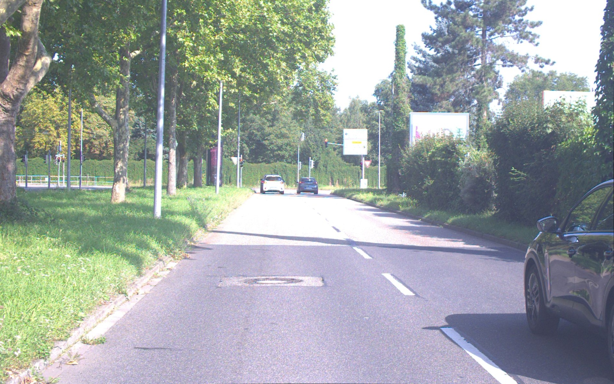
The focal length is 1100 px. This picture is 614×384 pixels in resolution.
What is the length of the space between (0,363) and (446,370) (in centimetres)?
345

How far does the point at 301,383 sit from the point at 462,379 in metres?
1.21

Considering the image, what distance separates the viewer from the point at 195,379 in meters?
8.32

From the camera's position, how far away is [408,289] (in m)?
14.9

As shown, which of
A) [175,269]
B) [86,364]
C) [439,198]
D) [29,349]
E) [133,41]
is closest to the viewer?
[29,349]

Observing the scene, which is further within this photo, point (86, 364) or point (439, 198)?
point (439, 198)

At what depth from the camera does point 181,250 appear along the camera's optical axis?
19.4 m

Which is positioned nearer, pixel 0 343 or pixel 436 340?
pixel 0 343

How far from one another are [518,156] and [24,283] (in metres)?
19.8

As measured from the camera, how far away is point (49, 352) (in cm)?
847

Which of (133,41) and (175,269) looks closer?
(175,269)

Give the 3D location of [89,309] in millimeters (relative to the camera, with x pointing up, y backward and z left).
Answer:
(-1166, -10567, 2075)

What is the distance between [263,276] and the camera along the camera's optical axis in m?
16.5

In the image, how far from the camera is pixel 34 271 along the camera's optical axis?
12.4 metres

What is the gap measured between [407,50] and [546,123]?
46854 millimetres

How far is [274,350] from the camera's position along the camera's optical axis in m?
9.53

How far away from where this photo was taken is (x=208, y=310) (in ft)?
40.9

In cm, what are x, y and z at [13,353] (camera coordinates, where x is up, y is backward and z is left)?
(-116, -772, 205)

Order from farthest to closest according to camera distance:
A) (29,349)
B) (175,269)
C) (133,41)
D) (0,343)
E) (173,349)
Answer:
(133,41), (175,269), (173,349), (29,349), (0,343)

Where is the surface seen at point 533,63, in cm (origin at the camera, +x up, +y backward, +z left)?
(860, -7602, -1587)

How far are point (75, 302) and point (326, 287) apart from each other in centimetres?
525

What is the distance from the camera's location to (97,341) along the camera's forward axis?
392 inches

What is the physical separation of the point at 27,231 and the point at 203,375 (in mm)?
10199
